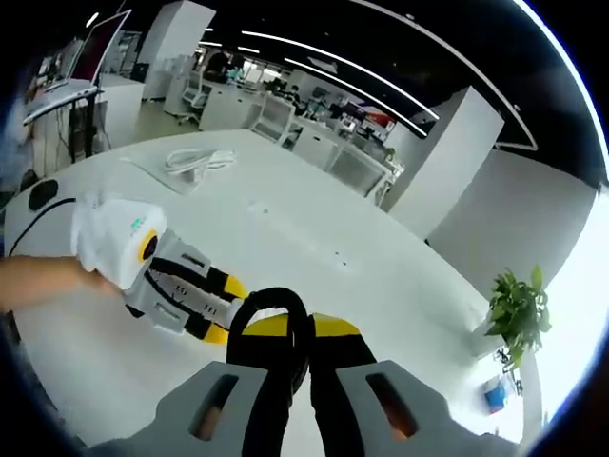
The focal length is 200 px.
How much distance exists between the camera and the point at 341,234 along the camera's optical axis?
60.7cm

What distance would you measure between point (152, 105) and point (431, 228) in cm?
547.0

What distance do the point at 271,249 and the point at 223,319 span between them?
0.666ft

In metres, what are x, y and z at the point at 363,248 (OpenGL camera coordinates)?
(0.187, -0.062, -0.612)

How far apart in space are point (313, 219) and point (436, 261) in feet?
2.68

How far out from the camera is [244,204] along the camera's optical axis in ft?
1.57

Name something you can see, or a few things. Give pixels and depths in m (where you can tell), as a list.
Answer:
- thin lead (39, 215)
- white desk (304, 237): 0.502 m
- potted plant (513, 308)
- black cable (277, 302)

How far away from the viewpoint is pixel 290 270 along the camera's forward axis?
0.39 metres

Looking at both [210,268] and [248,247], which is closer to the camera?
[210,268]

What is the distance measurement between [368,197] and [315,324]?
62.63 inches

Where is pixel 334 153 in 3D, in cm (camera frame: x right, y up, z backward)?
(24.6, 58.6, -150.1)

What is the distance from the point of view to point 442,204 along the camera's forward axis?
2242mm

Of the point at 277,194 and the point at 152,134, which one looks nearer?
the point at 277,194

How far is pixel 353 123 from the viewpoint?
4.34 m

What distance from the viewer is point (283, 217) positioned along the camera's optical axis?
0.52 m

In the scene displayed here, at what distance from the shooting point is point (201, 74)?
2194mm

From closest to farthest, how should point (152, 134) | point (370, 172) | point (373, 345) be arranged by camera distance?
1. point (373, 345)
2. point (370, 172)
3. point (152, 134)

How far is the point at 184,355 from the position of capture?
0.18 m
